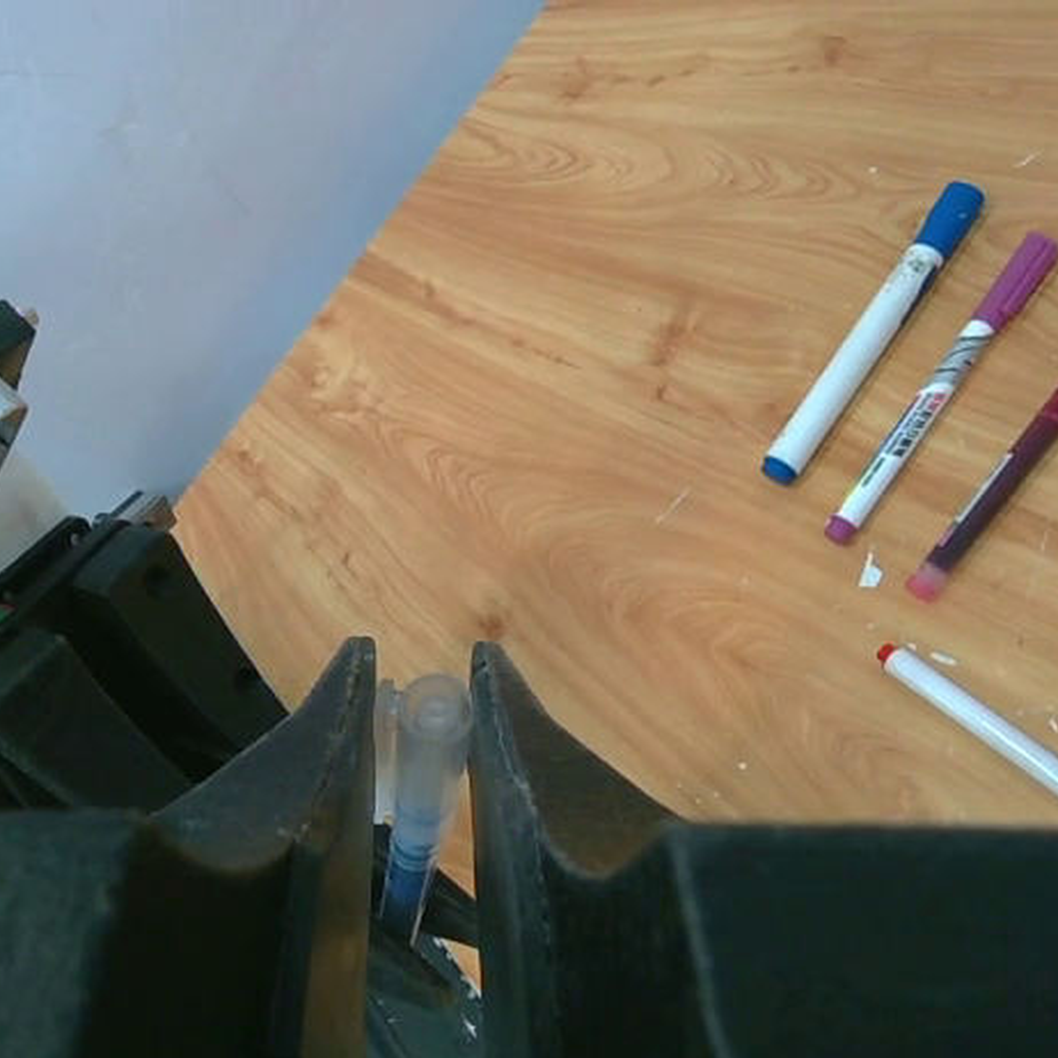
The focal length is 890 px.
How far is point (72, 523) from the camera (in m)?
0.197
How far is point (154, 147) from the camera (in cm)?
63.8
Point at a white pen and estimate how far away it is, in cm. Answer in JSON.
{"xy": [951, 699], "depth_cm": 29.0}
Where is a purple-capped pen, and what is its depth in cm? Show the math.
Position in the image: (1038, 253)
Edge pixels: (833, 539), (1048, 239)
Size in the image = √((1048 − 833)² + (539 − 239)²) = 369 px
True size ≈ 13.9 cm
Distance = focal length × true size / size in the image = 890 × 13.9 / 369 = 33.5 cm
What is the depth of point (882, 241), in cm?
39.3
